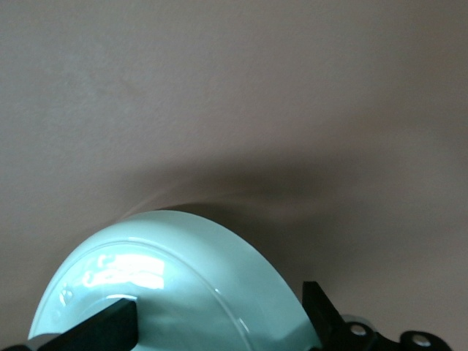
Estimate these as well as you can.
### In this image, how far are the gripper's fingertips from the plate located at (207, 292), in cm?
4.4 cm.

